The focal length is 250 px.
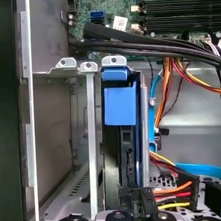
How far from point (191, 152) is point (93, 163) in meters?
0.18

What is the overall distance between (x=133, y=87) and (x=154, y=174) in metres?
0.18

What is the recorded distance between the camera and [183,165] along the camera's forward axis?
22.1 centimetres

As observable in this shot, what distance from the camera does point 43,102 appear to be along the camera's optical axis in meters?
0.25

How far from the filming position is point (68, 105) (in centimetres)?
33.2

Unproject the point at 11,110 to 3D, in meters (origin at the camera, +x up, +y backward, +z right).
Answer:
(0.000, -0.171, -0.066)

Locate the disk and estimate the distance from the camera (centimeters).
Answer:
(122, 135), 18.2 centimeters

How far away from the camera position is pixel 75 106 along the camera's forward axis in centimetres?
34.2

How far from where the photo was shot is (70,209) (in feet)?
0.70

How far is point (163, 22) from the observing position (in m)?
0.29

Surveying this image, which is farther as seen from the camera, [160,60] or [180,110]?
[180,110]

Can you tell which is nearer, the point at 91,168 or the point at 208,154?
the point at 91,168

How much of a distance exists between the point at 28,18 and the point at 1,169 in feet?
0.34

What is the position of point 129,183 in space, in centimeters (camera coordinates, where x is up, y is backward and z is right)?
(-5.3, -18.6, 1.4)

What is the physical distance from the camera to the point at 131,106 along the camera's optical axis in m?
0.17

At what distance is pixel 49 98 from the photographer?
0.886 ft

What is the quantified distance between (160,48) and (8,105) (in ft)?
0.47

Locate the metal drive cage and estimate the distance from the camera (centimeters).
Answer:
[64, 128], 31.3 centimeters
